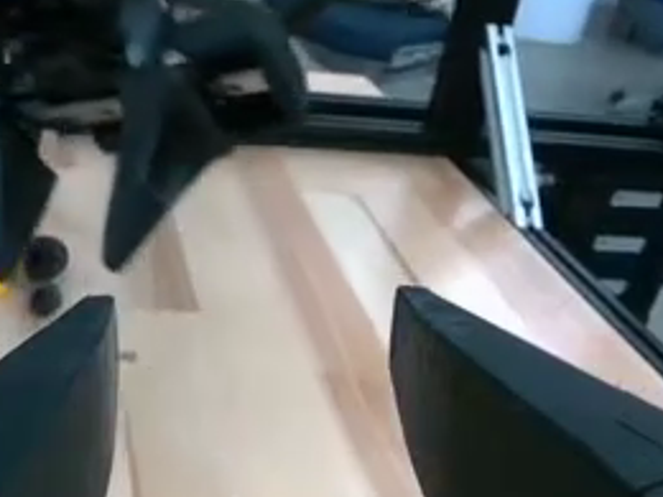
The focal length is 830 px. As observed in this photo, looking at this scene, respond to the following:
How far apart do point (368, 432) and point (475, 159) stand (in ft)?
1.121

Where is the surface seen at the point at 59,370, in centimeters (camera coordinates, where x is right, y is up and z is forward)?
(-2.6, -1.2, 7.8)

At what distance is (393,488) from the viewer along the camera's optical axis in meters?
0.340

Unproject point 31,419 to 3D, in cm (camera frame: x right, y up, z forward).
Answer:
(-2.5, -1.5, 6.8)

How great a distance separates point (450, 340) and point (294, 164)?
20.12 inches

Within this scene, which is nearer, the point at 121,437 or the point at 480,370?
the point at 480,370

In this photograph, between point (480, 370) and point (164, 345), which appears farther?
point (164, 345)

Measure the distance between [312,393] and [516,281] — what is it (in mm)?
183

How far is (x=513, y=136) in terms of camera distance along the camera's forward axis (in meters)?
0.607

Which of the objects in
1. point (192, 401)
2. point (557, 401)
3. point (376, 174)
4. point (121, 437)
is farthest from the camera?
point (376, 174)

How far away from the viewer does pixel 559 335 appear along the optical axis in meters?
0.473

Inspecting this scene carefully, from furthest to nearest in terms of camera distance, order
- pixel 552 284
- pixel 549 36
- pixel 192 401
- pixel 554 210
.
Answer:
pixel 549 36
pixel 554 210
pixel 552 284
pixel 192 401

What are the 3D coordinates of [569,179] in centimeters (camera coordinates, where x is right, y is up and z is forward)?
(18.6, 5.7, 70.7)

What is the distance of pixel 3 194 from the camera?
1.088 feet

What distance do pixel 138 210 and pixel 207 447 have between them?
0.099m

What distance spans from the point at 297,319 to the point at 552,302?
159 mm

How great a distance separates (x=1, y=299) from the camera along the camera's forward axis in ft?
1.253

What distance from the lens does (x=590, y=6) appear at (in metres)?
4.839

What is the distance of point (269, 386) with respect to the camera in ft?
1.231

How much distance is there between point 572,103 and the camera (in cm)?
369.5

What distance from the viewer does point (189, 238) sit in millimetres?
472

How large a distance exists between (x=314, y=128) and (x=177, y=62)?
315mm

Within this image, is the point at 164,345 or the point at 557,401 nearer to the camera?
the point at 557,401
